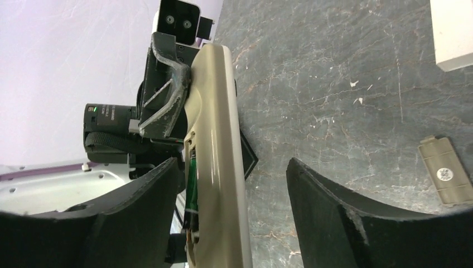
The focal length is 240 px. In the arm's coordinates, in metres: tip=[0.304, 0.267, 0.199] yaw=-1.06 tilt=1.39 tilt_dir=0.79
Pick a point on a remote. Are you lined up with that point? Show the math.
Remote: pixel (215, 111)
Going straight down, the gripper lands at: (232, 161)
Gap right in the picture ~ 0.024 m, after correcting for the viewing angle (in raw pixels, the point is left of the landing spot)
Gap up in the picture ~ 0.016 m
Picture right, in the arm's axes = (cos(yaw), sin(yaw)) = (cos(-1.06), sin(-1.06)) = (0.489, -0.872)
Picture up, in the arm's axes = (-sin(yaw), cos(yaw)) = (0.872, 0.489)
Move = gap right * picture right + gap up * picture up = 0.024 * (0.489, -0.872) + 0.016 * (0.872, 0.489) = (0.026, -0.013) m
New position = tip + move = (0.304, 0.267) + (0.026, -0.013) = (0.330, 0.254) m
Distance to move = sqrt(0.026**2 + (-0.013)**2) = 0.029 m
Lined up (within 0.02 m)? 0.029 >= 0.02, so no
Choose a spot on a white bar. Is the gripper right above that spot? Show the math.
White bar: pixel (454, 33)
Going straight down, the gripper lands at: (232, 161)
Gap right in the picture ~ 0.092 m
Gap up in the picture ~ 0.113 m
Picture right, in the arm's axes = (cos(yaw), sin(yaw)) = (cos(-1.06), sin(-1.06)) = (0.489, -0.872)
Picture up, in the arm's axes = (-sin(yaw), cos(yaw)) = (0.872, 0.489)
Move = gap right * picture right + gap up * picture up = 0.092 * (0.489, -0.872) + 0.113 * (0.872, 0.489) = (0.144, -0.025) m
New position = tip + move = (0.304, 0.267) + (0.144, -0.025) = (0.448, 0.242) m
Distance to move = sqrt(0.144**2 + (-0.025)**2) = 0.146 m
Lined up (within 0.02 m)? 0.146 >= 0.02, so no
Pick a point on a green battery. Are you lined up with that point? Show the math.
Green battery: pixel (192, 178)
Going straight down, the gripper lands at: (232, 161)
Gap right in the picture ~ -0.001 m
Gap up in the picture ~ -0.013 m
Picture right, in the arm's axes = (cos(yaw), sin(yaw)) = (cos(-1.06), sin(-1.06)) = (0.489, -0.872)
Picture up, in the arm's axes = (-sin(yaw), cos(yaw)) = (0.872, 0.489)
Move = gap right * picture right + gap up * picture up = -0.001 * (0.489, -0.872) + (-0.013) * (0.872, 0.489) = (-0.012, -0.005) m
New position = tip + move = (0.304, 0.267) + (-0.012, -0.005) = (0.292, 0.262) m
Distance to move = sqrt((-0.012)**2 + (-0.005)**2) = 0.013 m
Lined up (within 0.02 m)? 0.013 < 0.02, so yes
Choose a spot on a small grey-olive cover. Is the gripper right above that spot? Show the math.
Small grey-olive cover: pixel (443, 170)
Going straight down, the gripper lands at: (232, 161)
Gap right in the picture ~ 0.051 m
Gap up in the picture ~ 0.007 m, after correcting for the viewing angle (in raw pixels, the point is below the landing spot)
Picture right, in the arm's axes = (cos(yaw), sin(yaw)) = (cos(-1.06), sin(-1.06)) = (0.489, -0.872)
Picture up, in the arm's axes = (-sin(yaw), cos(yaw)) = (0.872, 0.489)
Move = gap right * picture right + gap up * picture up = 0.051 * (0.489, -0.872) + 0.007 * (0.872, 0.489) = (0.031, -0.041) m
New position = tip + move = (0.304, 0.267) + (0.031, -0.041) = (0.335, 0.226) m
Distance to move = sqrt(0.031**2 + (-0.041)**2) = 0.051 m
Lined up (within 0.02 m)? 0.051 >= 0.02, so no
